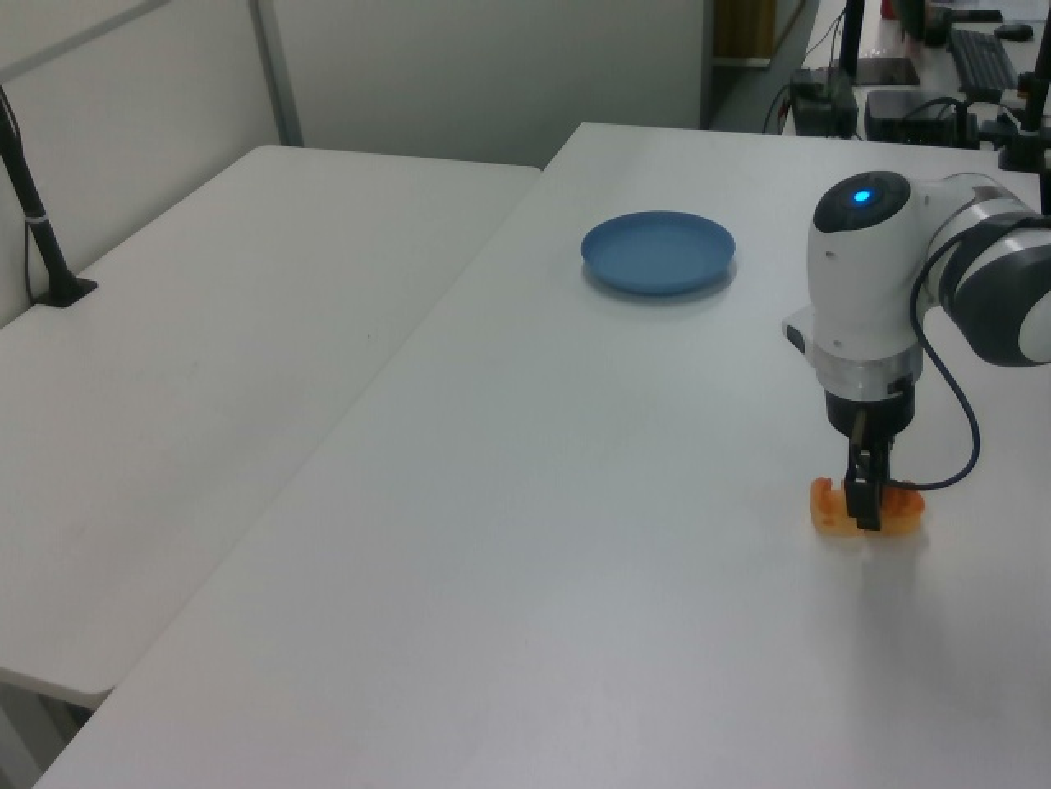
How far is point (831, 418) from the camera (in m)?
0.90
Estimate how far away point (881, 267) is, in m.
0.75
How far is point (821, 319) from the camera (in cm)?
81.9
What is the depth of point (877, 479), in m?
0.92
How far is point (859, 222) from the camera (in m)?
0.74
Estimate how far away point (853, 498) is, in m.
0.90
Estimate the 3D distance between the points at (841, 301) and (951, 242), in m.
0.09
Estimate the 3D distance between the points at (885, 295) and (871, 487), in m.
0.19
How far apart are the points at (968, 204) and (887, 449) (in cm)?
23.9
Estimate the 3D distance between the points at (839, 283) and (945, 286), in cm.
7.8
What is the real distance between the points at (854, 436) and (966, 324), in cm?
17.3
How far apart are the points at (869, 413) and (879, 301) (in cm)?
12.7
